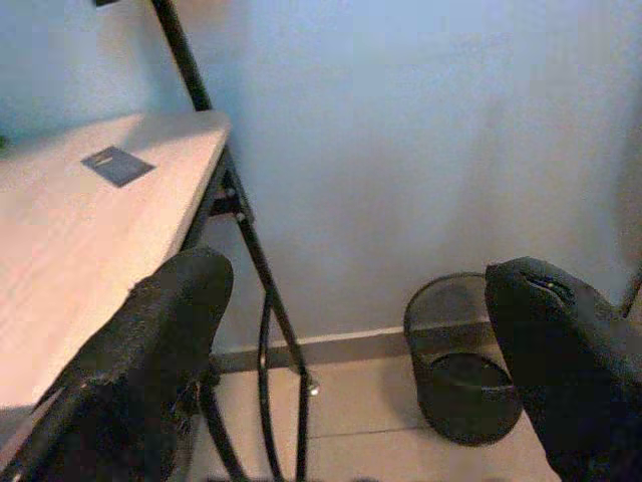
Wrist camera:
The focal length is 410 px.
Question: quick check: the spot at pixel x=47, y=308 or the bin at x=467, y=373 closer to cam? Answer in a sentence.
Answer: The closer one is the spot at pixel x=47, y=308.

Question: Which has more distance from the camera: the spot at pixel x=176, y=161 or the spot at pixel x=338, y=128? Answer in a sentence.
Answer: The spot at pixel x=338, y=128, it's more distant.

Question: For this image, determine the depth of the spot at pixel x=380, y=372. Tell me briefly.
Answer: Roughly 38.1 inches from the viewpoint.

